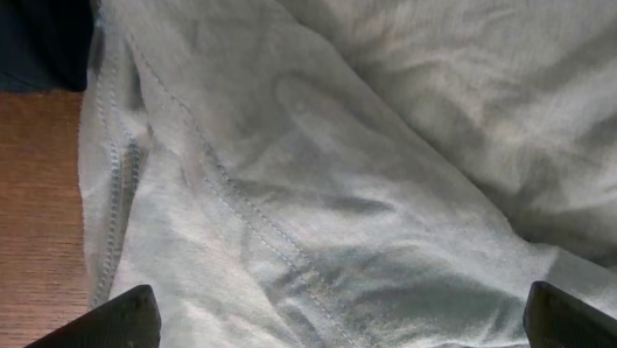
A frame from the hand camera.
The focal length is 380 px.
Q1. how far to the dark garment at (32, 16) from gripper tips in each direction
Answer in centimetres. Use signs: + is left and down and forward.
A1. [8.3, -6.5, 3.7]

